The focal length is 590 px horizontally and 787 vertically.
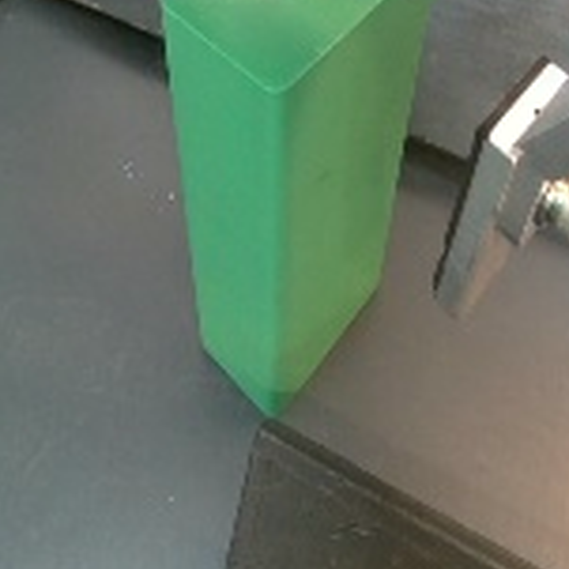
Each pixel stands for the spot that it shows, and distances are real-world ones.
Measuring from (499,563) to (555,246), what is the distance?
0.12m

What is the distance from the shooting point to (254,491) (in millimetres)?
148

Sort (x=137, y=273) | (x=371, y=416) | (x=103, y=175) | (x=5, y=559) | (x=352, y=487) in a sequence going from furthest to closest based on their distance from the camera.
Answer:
(x=103, y=175), (x=137, y=273), (x=371, y=416), (x=5, y=559), (x=352, y=487)

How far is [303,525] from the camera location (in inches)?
5.74

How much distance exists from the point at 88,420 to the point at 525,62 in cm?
18.3

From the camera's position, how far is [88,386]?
0.19 metres

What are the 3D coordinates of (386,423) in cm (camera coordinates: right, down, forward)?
(3.2, 3.3, 18.9)

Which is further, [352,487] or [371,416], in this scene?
[371,416]

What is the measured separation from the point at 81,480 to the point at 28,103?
13.7 centimetres

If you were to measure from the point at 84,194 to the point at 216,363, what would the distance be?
0.08 metres

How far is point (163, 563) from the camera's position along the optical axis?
6.62 inches

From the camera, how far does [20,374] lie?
0.636 feet

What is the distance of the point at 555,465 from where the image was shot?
0.18 metres

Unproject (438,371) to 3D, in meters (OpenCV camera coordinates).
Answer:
(0.052, 0.022, 0.198)

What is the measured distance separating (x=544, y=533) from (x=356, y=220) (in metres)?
0.09

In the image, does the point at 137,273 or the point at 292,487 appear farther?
the point at 137,273

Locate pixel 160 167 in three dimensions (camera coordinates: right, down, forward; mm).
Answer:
(-50, -36, 238)

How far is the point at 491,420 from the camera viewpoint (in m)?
0.19

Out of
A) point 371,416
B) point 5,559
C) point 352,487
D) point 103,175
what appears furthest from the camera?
point 103,175

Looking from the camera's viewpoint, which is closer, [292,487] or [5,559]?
[292,487]

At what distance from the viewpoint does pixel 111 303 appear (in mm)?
208

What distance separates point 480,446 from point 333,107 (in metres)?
0.10

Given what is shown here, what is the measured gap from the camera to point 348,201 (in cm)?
15.5
